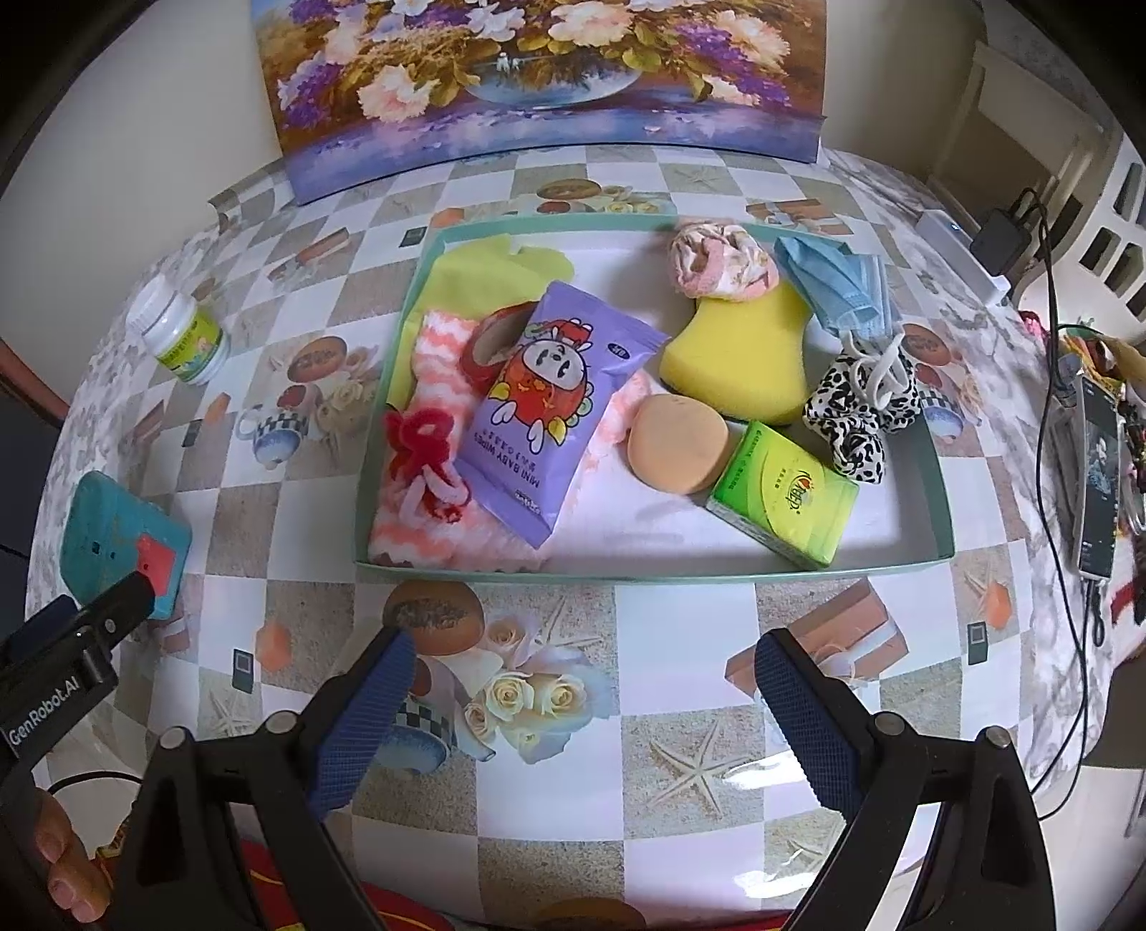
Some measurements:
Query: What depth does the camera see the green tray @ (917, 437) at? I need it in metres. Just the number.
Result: 0.194
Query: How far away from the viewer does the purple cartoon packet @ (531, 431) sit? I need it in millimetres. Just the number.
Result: 173
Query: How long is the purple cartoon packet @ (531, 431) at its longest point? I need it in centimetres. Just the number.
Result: 10.0
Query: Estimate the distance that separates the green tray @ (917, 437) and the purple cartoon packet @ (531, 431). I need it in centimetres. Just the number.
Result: 21.1
